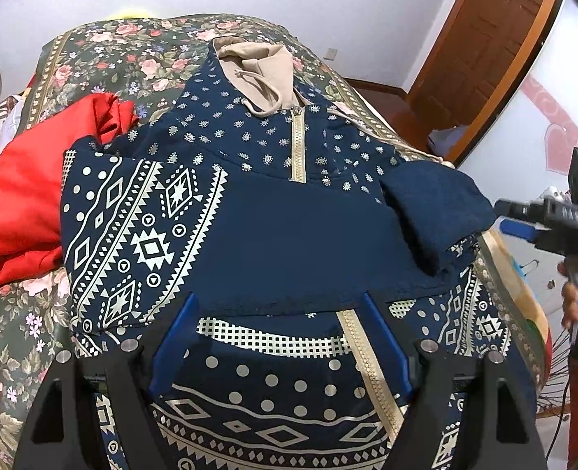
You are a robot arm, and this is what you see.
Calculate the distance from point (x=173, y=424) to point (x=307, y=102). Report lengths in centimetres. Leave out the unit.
35.8
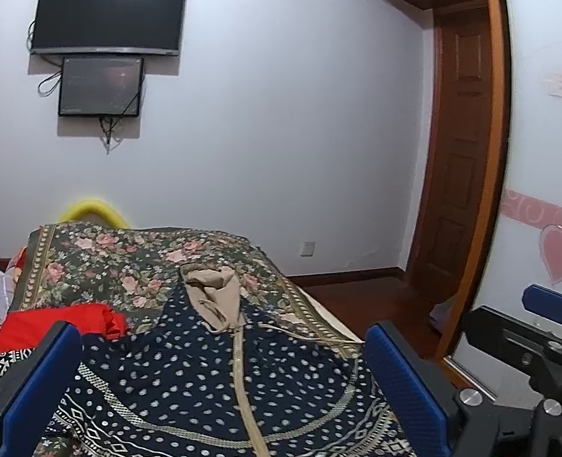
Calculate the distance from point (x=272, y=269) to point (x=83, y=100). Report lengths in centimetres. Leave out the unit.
114.5
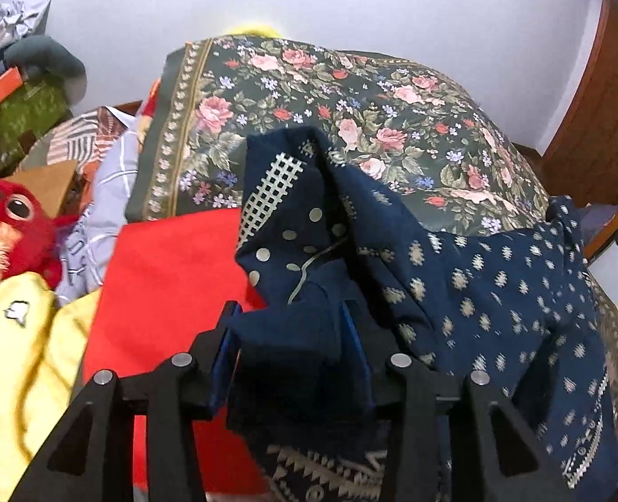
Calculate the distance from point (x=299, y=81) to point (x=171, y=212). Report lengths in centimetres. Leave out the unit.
26.5
